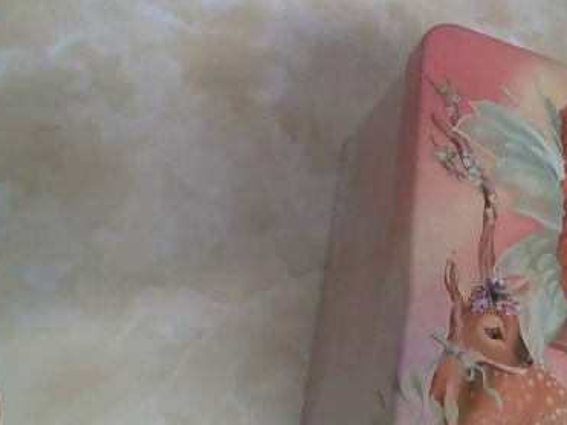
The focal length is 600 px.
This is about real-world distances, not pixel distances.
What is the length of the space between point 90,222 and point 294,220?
8.5 centimetres

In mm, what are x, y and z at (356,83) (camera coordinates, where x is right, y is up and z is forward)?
(37, 66, 302)

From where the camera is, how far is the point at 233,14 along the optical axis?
0.295 meters

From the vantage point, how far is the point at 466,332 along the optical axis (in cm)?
17.5

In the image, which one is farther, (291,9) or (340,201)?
(291,9)

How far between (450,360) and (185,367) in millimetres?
106

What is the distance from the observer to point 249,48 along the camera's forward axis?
0.291 metres

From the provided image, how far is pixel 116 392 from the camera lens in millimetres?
223

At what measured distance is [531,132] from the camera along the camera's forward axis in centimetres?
20.9

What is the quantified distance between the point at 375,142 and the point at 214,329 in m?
0.096

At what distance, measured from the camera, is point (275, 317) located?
249 millimetres

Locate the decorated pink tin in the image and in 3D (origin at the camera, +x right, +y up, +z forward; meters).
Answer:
(544, 262), at (0.083, -0.016, 0.191)

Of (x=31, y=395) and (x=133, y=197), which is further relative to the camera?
(x=133, y=197)

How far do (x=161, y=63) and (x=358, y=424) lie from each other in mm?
179

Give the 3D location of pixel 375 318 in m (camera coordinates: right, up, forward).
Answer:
(0.028, -0.032, 0.187)

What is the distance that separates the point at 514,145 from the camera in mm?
205

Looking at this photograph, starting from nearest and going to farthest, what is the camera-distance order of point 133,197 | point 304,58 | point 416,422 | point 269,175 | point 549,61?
point 416,422, point 549,61, point 133,197, point 269,175, point 304,58

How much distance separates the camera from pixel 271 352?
0.798ft
